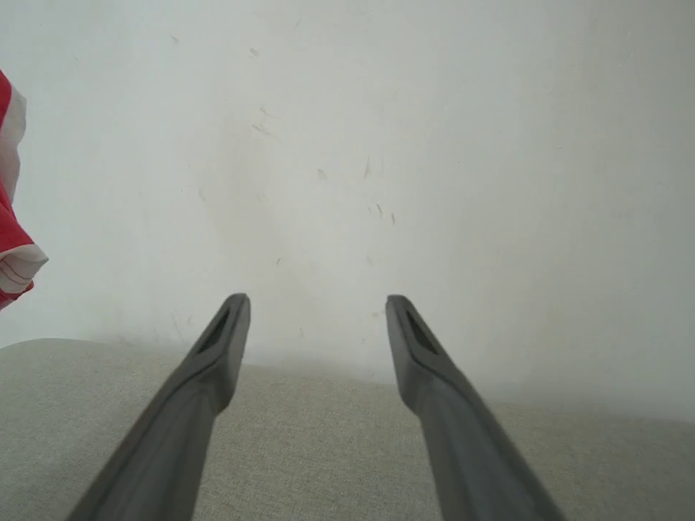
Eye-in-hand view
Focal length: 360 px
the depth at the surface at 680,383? Depth: 0.47 m.
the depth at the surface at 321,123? Depth: 0.47 m.
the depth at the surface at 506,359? Depth: 0.52 m.
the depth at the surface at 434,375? Depth: 0.08 m.
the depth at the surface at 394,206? Depth: 0.48 m.
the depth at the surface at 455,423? Depth: 0.07 m.
